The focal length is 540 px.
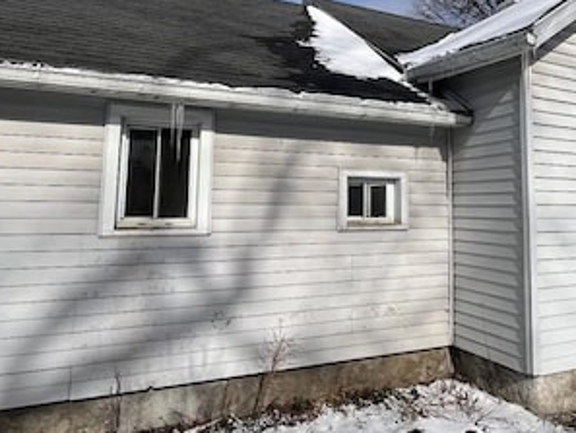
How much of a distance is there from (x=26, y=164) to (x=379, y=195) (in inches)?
140

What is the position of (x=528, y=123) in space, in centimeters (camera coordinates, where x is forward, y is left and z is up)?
(529, -253, 98)

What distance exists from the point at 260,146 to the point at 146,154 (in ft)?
3.63

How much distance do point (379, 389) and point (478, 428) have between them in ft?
4.09

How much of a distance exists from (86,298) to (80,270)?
0.24 metres

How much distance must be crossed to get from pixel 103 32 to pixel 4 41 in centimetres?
107

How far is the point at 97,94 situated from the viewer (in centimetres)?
477

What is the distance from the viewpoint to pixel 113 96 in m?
4.84

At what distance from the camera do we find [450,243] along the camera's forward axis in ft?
21.1

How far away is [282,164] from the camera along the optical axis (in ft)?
18.5

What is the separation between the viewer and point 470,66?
5.77m

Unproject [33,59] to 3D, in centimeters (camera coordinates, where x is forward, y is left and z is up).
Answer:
(465, 210, 134)

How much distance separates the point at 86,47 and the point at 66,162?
113 cm

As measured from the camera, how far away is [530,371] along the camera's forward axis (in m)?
5.39

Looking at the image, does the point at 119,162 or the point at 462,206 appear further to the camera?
the point at 462,206

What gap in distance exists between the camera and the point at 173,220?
208 inches

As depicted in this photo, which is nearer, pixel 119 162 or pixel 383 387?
pixel 119 162

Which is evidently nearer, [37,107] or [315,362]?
[37,107]

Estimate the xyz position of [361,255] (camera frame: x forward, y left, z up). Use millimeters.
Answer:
(6003, -847, -408)

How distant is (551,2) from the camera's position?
5.56 meters

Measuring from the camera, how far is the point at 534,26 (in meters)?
4.93
